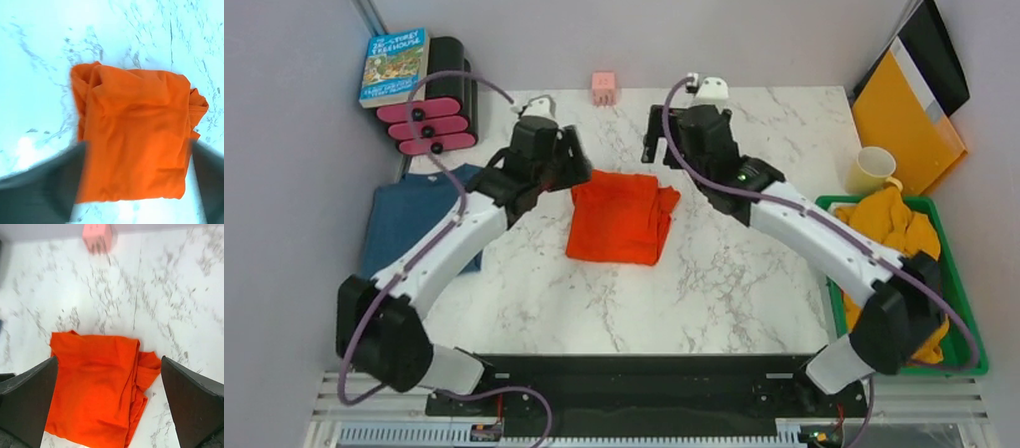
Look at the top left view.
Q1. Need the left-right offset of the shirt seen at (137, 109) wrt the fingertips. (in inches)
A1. Left: 0.1 inches.

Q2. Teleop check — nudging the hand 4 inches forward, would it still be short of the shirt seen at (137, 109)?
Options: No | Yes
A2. Yes

